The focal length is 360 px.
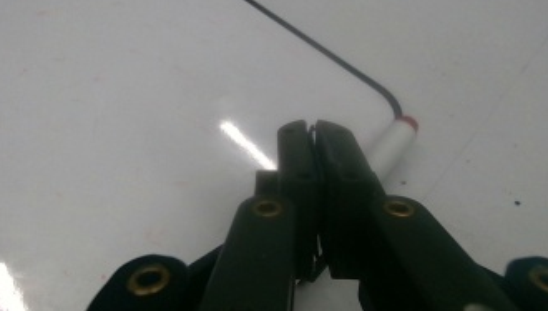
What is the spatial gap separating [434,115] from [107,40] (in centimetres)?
14.9

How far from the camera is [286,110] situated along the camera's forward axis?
0.15 meters

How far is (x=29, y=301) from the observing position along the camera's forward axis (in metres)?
0.10

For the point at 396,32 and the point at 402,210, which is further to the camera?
the point at 396,32

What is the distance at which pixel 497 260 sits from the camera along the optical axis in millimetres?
121

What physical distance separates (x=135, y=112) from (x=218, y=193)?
0.160 ft

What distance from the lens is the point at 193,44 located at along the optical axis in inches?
6.46

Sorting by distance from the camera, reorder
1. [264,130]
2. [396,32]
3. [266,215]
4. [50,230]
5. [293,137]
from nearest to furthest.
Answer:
[266,215], [293,137], [50,230], [264,130], [396,32]

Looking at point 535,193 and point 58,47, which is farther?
point 58,47

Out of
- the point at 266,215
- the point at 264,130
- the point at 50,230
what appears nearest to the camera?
the point at 266,215

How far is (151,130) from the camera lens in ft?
0.45

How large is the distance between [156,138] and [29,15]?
3.82 inches

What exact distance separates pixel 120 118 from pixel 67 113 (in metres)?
0.02

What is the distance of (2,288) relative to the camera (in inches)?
4.19

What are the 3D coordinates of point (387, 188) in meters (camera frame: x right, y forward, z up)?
(0.042, 0.133, -0.012)

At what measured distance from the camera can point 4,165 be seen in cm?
12.6

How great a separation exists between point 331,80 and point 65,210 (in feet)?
0.37

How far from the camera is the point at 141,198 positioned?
0.12 metres

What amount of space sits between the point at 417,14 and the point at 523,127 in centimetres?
8.1

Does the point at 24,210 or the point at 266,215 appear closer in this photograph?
the point at 266,215

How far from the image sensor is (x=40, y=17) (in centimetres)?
16.7

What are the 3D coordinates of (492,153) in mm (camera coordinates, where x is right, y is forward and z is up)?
(89, 145, 1)

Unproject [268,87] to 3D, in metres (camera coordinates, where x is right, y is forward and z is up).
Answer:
(-0.002, 0.153, 0.029)
